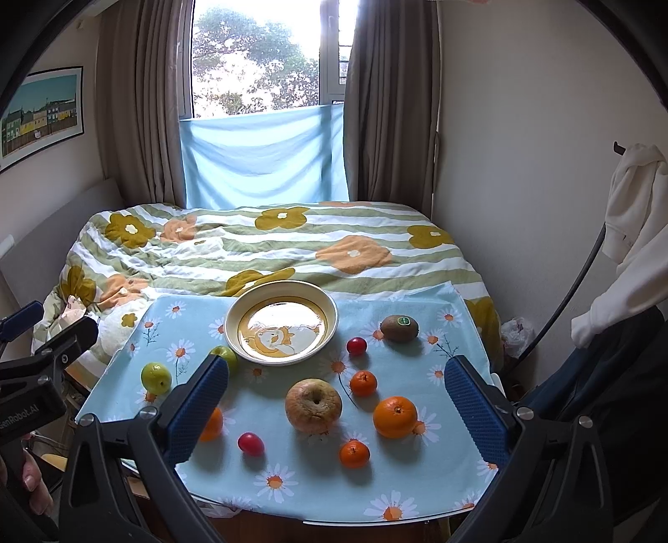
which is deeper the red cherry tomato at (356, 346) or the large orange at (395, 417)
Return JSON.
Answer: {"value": "red cherry tomato"}
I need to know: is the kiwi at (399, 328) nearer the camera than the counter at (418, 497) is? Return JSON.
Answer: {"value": false}
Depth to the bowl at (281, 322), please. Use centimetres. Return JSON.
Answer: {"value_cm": 45.9}
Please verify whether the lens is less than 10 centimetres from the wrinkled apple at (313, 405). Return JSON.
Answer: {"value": false}
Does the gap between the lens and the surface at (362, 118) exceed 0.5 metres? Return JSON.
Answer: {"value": true}
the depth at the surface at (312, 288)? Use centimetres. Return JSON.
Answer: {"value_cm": 49.6}
